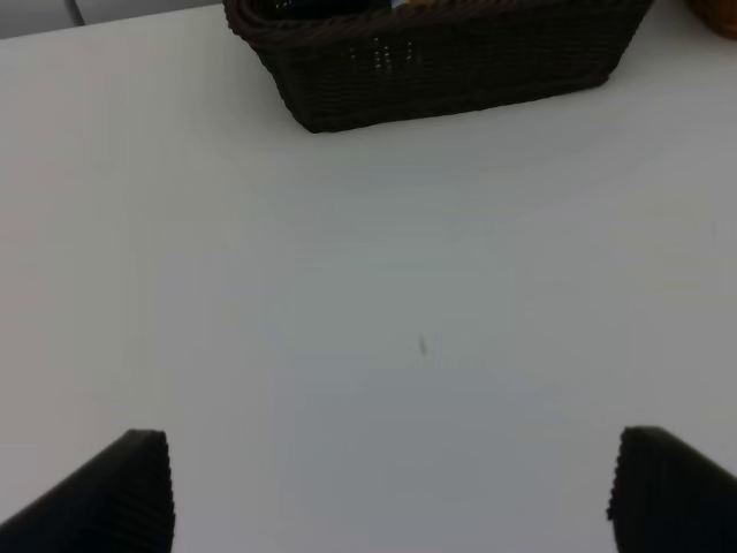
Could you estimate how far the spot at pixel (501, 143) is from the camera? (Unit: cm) 49.9 centimetres
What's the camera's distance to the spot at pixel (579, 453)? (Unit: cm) 36.5 centimetres
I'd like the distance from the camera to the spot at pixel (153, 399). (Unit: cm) 39.5 centimetres
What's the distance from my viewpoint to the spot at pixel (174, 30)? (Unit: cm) 60.0 centimetres
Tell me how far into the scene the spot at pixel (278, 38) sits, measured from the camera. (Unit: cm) 42.4 centimetres
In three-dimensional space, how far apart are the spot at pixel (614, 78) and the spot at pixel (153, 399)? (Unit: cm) 40.2 centimetres
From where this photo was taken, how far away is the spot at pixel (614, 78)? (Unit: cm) 53.5 centimetres
